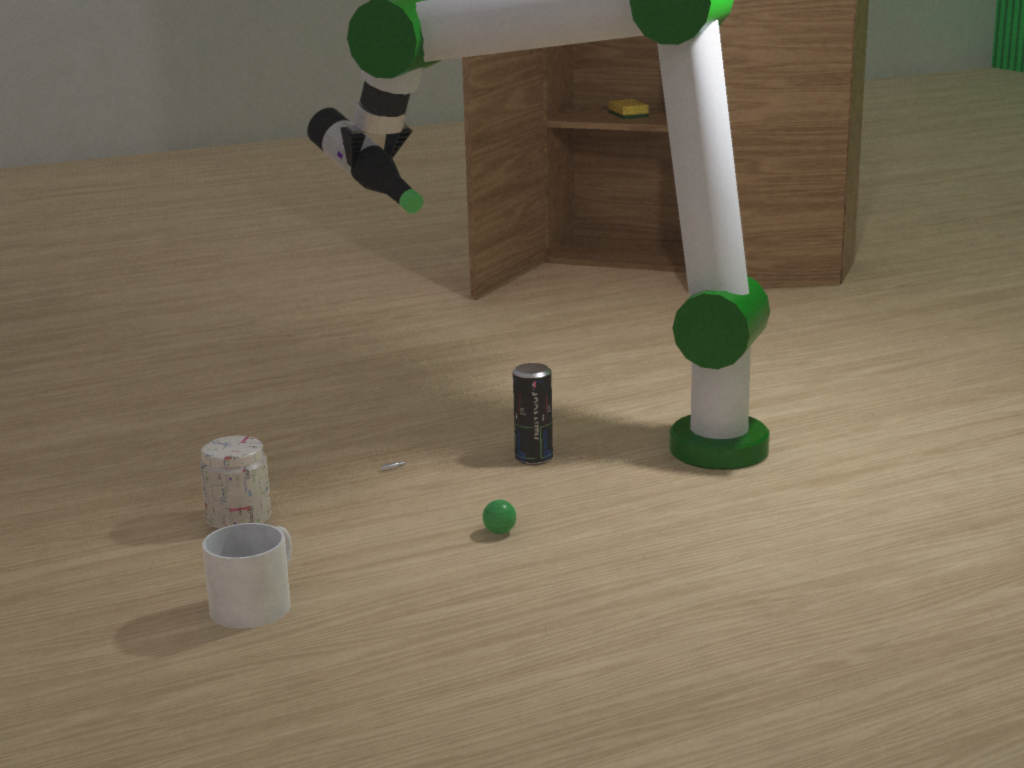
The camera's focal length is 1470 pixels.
is the mug @ (249,578) behind the bottle @ (368,162) depth-wise No.
How far is pixel (602,255) from the bottle @ (368,162)? 1.02 metres.
Roughly how far is the mug @ (249,578) from pixel (287,599) in the actual scene? 0.07 metres.
What's the z-distance of pixel (767,433) from the camera? 2.03 metres.
Farther one, the jar @ (235,481) or pixel (283,689)? The jar @ (235,481).
Which one is deeper in the image, pixel (602,255) or the can @ (533,413)? Pixel (602,255).
